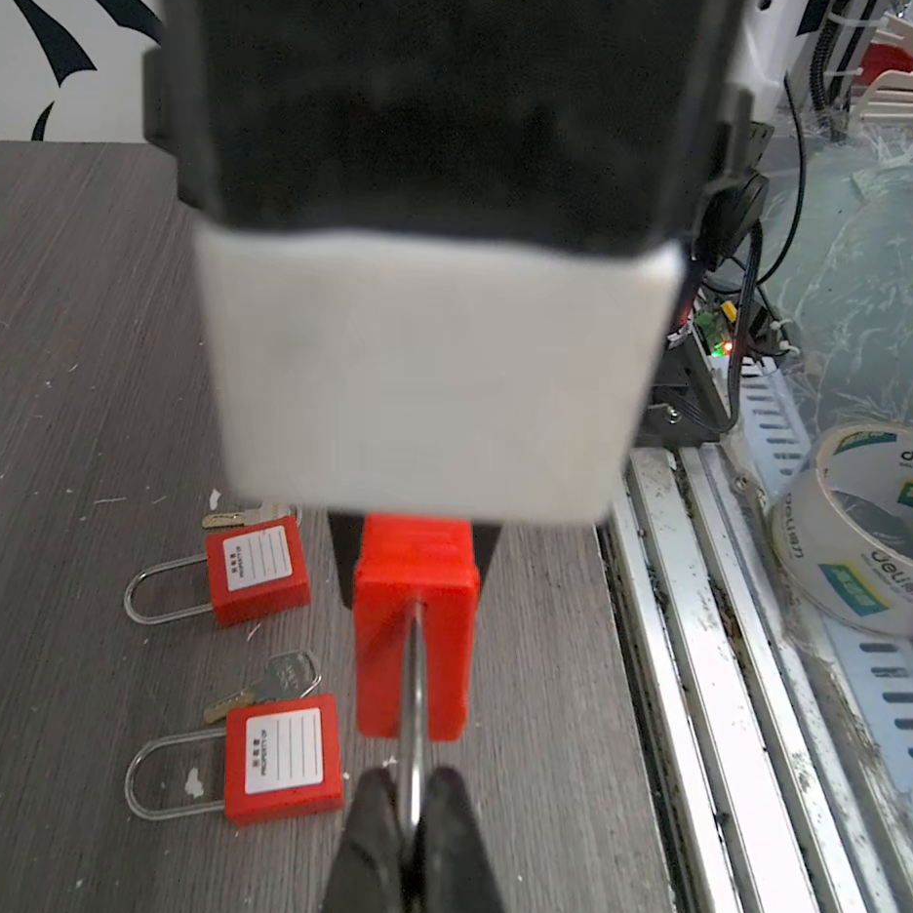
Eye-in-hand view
Q1. Which one would be bigger if you held them side by side, the tape roll or the white label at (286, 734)?
A1. The tape roll

Q2. Can you tell me if the tape roll is right or left of the red padlock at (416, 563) in this shot?
A2. Right

Q3. Which way, closer to the camera or farther from it, must the red padlock be carried to arrive at the white label?
A3. Farther

